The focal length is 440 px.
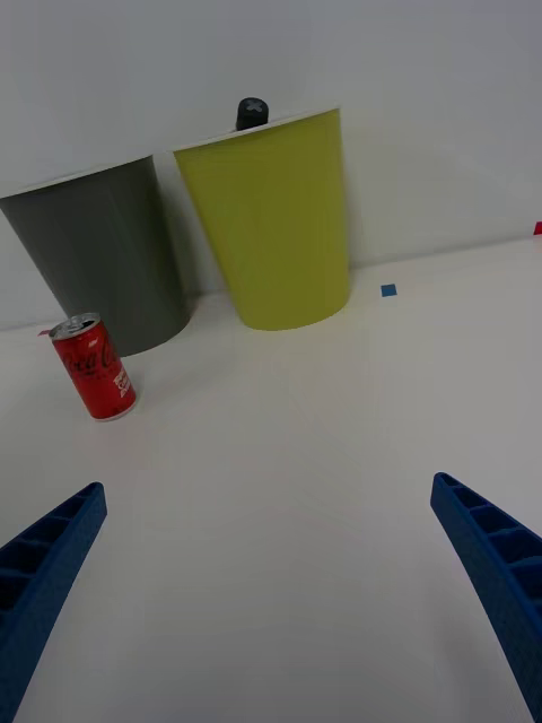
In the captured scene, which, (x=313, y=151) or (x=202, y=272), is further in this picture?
(x=202, y=272)

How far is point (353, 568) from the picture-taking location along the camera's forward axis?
0.876ft

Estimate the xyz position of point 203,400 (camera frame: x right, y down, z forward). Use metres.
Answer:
(-0.068, 0.040, 0.463)

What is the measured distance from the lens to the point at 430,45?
0.526 m

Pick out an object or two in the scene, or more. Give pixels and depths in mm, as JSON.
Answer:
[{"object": "light green bin", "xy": [274, 220], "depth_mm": 480}, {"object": "can", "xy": [95, 367], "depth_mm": 438}, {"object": "gray bin", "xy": [105, 257], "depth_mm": 527}]

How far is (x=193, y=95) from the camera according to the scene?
0.574 metres

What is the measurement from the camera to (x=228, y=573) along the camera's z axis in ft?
0.930

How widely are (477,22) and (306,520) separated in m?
0.587

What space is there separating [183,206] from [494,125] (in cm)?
43.4

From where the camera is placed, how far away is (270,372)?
0.482 metres

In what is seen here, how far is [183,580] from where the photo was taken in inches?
11.29

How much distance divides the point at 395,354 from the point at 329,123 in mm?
247

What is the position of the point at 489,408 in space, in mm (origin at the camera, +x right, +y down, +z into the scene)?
(178, 37, 357)

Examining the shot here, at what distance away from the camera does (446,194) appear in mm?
619

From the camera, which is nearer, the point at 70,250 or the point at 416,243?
the point at 70,250

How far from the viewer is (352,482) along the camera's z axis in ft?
1.063

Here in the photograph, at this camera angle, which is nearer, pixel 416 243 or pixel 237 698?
pixel 237 698

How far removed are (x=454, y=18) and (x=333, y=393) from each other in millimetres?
465
